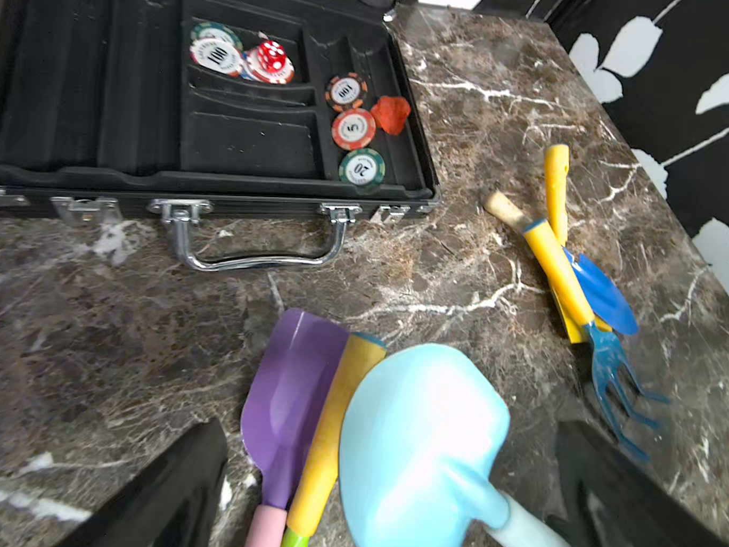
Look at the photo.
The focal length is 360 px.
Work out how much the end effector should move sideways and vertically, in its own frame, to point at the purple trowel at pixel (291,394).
The gripper should go 61 mm to the left and 96 mm down.
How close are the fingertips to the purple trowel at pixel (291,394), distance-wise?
Distance is 147 mm.
